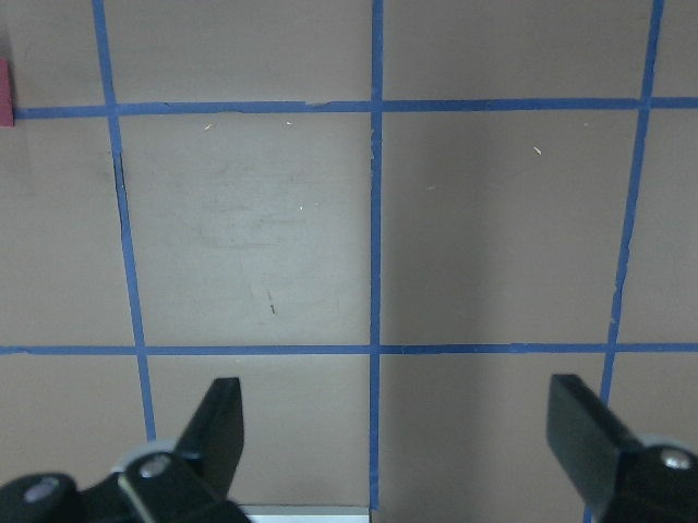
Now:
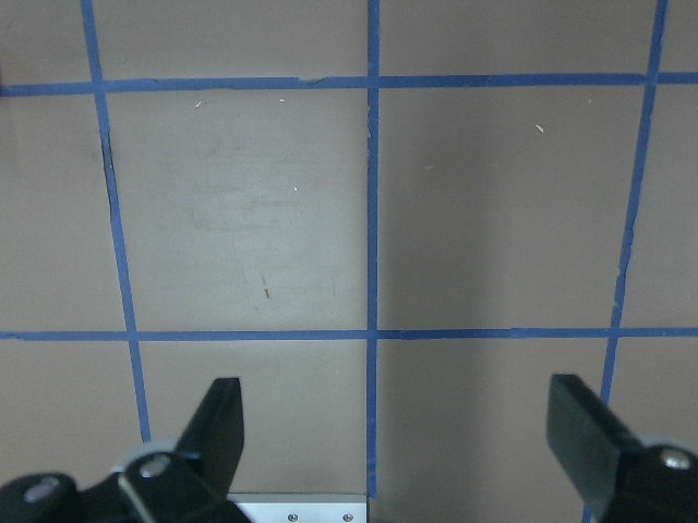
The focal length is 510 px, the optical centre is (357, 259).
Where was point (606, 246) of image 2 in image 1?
[603, 264]
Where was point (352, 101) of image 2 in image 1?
[356, 125]
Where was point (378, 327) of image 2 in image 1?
[381, 342]
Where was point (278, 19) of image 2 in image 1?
[286, 46]
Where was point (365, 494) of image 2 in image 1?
[368, 506]
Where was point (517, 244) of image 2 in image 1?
[516, 262]
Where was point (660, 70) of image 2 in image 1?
[653, 95]
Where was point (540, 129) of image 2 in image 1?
[538, 151]
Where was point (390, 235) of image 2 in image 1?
[393, 253]
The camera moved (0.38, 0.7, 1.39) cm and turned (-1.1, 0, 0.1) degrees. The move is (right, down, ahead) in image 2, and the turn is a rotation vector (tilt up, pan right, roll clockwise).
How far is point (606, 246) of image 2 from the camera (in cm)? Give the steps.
In image 1: (603, 264)
Lens distortion: small
With the camera's turn undone = (603, 264) rotated by (1.1, 0, -0.1) degrees = (603, 254)
Shift in y = 254 - 246 = 8 px, too small to triangulate
Depth ~ 48.0 cm
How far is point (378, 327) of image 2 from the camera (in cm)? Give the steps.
In image 1: (381, 342)
Lens distortion: small
With the camera's turn undone = (381, 342) rotated by (1.1, 0, -0.1) degrees = (381, 332)
Shift in y = 332 - 327 = 5 px, too small to triangulate
Depth ~ 50.4 cm
